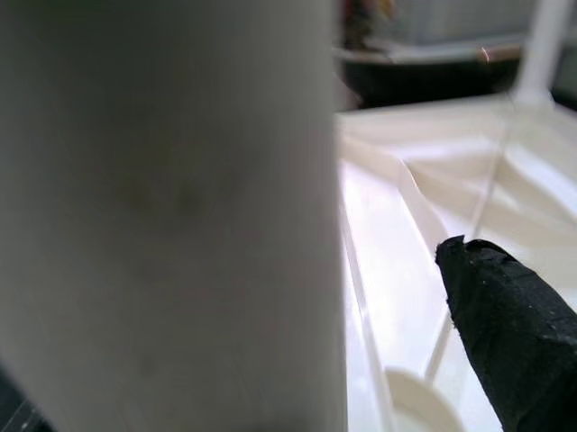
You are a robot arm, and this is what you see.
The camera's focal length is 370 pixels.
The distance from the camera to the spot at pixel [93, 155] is 4.3 centimetres.
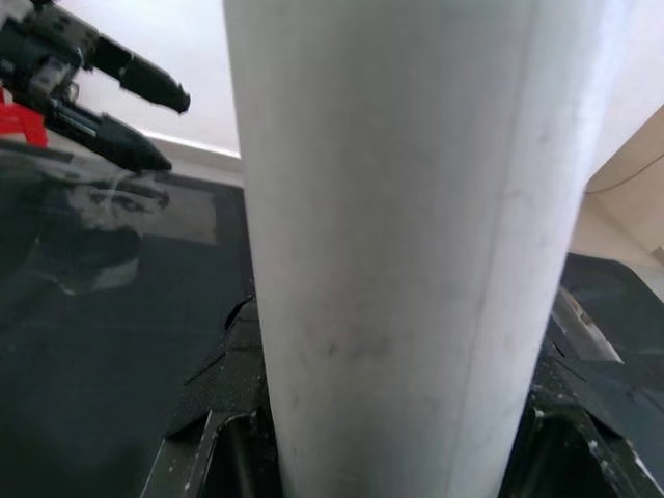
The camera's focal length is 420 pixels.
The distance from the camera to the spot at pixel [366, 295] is 4.9 centimetres.
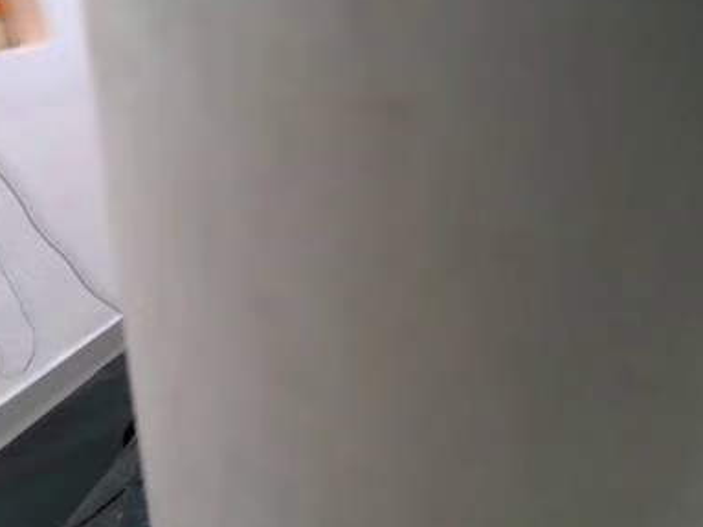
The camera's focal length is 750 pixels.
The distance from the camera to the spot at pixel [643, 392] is 4.5 centimetres.
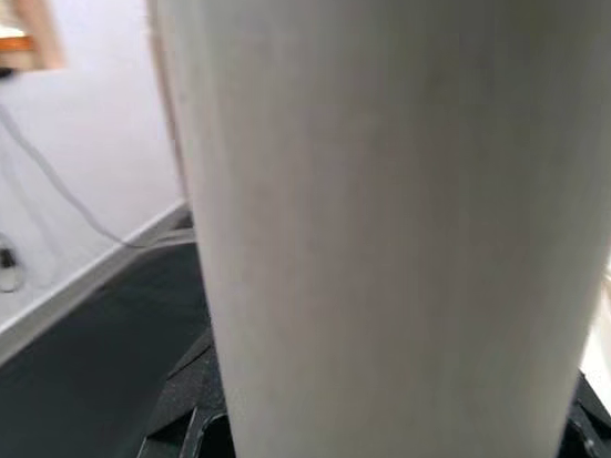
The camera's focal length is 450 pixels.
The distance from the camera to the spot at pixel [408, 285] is 4.7 centimetres.
